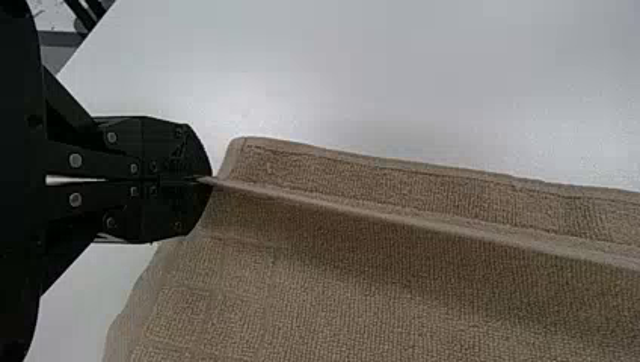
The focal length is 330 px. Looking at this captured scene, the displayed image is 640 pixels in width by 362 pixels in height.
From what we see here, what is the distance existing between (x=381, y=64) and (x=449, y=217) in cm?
13.8

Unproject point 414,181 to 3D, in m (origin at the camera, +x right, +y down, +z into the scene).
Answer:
(0.058, 0.001, 0.201)

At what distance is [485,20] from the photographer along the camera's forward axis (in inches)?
10.84

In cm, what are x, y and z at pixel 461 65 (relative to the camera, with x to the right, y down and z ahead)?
(10.9, -8.8, 25.2)

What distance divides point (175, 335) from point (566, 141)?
26.3 cm

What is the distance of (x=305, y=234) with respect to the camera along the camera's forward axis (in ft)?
0.633

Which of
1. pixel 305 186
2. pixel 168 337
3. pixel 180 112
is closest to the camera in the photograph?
pixel 168 337

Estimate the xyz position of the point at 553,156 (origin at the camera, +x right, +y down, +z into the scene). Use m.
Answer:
(0.148, -0.015, 0.206)

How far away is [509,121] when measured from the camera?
0.728 feet

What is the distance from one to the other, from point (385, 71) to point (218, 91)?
5.35 inches

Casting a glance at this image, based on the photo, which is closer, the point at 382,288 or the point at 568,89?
the point at 382,288

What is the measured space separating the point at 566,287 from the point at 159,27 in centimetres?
38.4

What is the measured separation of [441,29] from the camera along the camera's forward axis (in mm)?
274

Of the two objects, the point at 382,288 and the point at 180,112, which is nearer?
the point at 382,288

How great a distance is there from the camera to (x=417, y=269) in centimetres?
17.7

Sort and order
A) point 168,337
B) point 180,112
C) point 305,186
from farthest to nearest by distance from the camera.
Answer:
point 180,112, point 305,186, point 168,337

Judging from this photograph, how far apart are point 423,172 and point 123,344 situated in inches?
7.82

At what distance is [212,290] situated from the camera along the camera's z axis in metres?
0.182

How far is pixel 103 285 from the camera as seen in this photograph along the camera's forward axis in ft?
0.643

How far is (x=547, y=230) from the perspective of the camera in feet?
0.588

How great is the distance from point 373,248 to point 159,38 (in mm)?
285

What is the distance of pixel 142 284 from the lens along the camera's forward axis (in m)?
0.193

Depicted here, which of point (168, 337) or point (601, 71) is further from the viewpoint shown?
point (601, 71)
